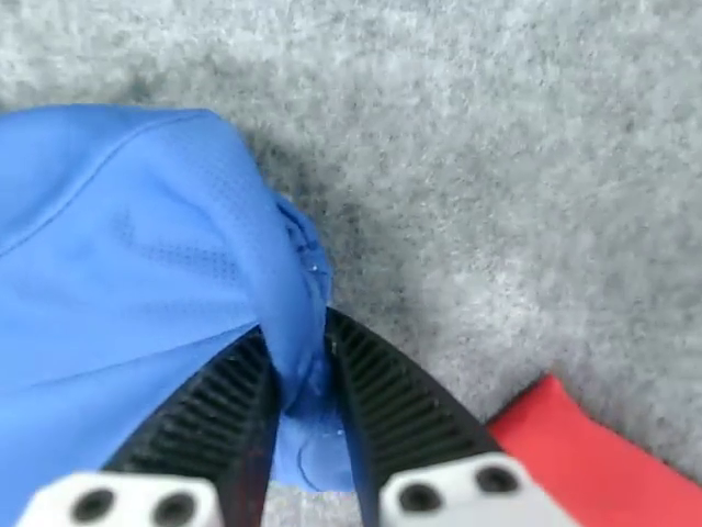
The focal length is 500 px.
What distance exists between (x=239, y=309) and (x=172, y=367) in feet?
0.080

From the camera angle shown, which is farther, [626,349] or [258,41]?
[626,349]

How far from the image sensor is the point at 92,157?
11.1 cm

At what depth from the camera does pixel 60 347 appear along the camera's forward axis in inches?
5.10

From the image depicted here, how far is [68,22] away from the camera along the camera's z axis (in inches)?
4.69

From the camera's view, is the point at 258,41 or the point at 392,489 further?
the point at 258,41

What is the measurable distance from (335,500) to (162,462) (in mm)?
109

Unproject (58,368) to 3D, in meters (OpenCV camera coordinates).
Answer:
(-0.075, 0.029, 0.132)

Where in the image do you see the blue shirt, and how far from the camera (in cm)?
(142, 242), 11.9 cm

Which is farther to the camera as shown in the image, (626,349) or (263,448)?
(626,349)

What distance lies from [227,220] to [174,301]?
3.1cm

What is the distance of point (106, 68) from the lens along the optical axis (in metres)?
0.123

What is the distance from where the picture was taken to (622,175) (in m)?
0.128

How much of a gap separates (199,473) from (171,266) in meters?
0.055

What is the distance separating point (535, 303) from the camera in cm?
14.3

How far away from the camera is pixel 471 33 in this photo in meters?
0.117

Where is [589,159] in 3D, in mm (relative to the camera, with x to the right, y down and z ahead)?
(62, -24, 127)

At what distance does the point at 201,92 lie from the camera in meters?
0.125
